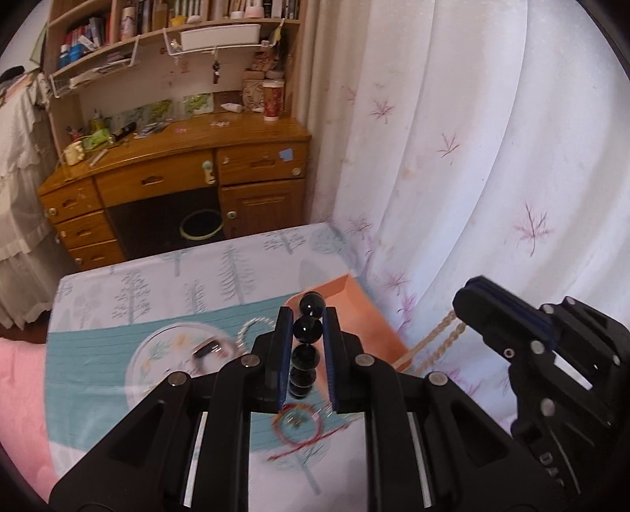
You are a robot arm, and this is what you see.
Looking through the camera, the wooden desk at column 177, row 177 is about 76.0 centimetres away.
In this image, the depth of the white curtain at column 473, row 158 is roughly 30.6 centimetres.
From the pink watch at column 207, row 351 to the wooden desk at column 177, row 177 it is 68.1 centimetres.
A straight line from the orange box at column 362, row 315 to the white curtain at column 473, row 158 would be 32.5 centimetres long.
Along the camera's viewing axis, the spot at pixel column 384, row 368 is 7.2 centimetres out.
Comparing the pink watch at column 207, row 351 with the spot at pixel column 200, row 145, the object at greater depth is the spot at pixel column 200, row 145.
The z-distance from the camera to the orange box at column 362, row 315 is 39.5 centimetres.
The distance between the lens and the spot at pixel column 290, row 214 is 105.8 centimetres.
